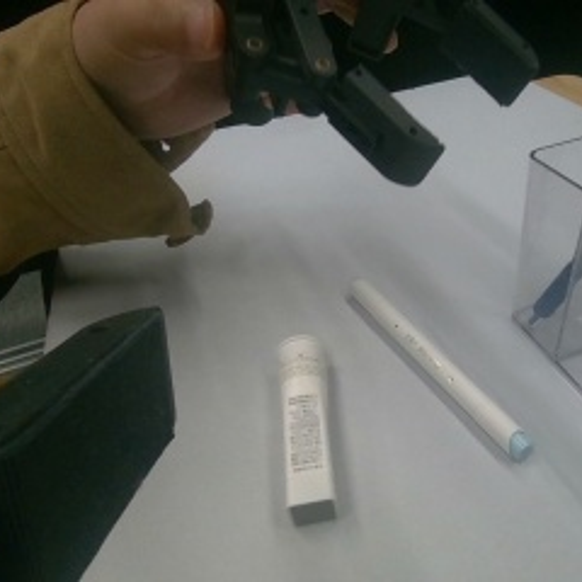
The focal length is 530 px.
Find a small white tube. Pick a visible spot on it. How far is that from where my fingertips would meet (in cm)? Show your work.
Where the fingertips would meet: at (407, 321), depth: about 11.2 cm
Small white tube: at (306, 437), depth: about 22.6 cm
Ahead = object depth - fingertip depth = 22.6 - 11.2 = 11.4 cm
Right of the fingertips: about -3.4 cm
Down from the fingertips: about 5.7 cm
Straight-line distance = sqrt(ahead^2 + right^2 + down^2) = sqrt(11.4^2 + (-3.4)^2 + 5.7^2) = 13.2 cm
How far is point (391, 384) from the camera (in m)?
0.27
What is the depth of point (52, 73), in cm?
24.9
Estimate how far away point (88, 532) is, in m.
0.07
